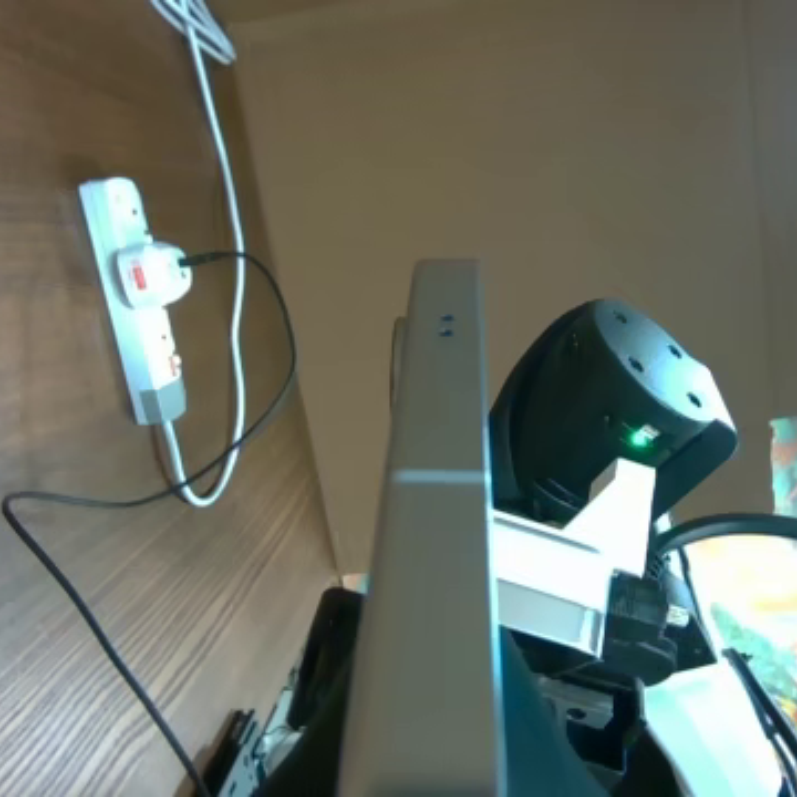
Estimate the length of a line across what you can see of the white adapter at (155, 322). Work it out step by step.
Actual span ≈ 20.3 cm
Endpoints: (119, 178), (179, 415)
Span in pixels = √((179 − 119)² + (415 − 178)²) = 244 px
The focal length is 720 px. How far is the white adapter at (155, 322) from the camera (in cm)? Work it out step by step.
Distance from the camera = focal length × actual span ÷ span in pixels = 720 × 20.3 ÷ 244 = 59.9 cm
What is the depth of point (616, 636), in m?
0.17
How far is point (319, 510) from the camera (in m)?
1.05
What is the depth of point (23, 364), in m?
0.48
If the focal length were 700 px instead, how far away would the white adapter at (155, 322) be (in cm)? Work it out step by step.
Distance from the camera = focal length × actual span ÷ span in pixels = 700 × 20.3 ÷ 244 = 58.2 cm
